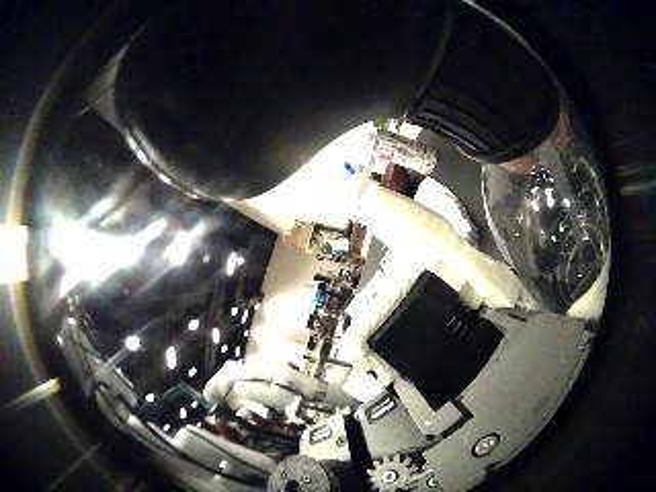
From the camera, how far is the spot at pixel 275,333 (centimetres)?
533.0 cm.
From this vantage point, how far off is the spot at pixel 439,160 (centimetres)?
31.0 cm.
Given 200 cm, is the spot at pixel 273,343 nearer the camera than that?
No.
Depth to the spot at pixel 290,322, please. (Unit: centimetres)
543.4 cm.
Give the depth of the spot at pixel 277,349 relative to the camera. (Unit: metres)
5.038 m.
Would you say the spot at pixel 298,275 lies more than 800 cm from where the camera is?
No.
